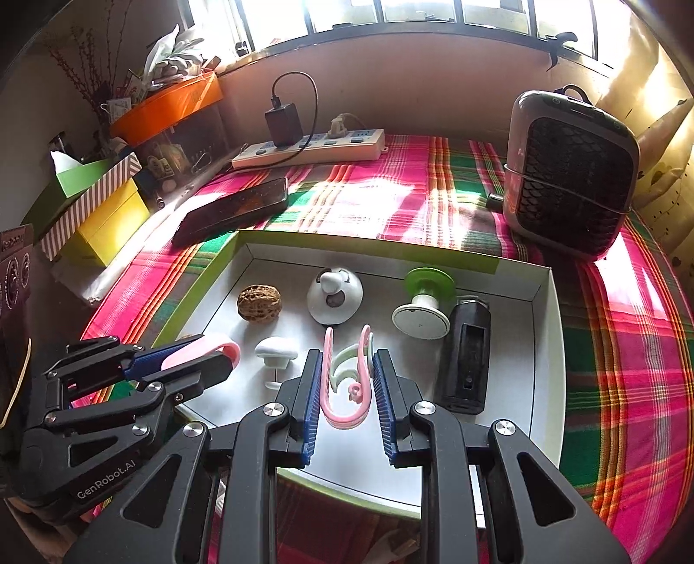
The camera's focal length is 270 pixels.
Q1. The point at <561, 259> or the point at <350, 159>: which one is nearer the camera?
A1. The point at <561, 259>.

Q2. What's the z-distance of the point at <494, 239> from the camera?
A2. Roughly 20.2 cm.

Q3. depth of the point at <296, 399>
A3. Roughly 8.4 cm.

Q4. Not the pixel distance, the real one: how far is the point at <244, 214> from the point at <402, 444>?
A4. Roughly 28.1 cm.

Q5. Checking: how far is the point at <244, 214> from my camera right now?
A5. Roughly 27.9 cm.

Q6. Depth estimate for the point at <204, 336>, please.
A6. Roughly 14.1 cm.

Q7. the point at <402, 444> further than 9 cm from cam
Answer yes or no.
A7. No.

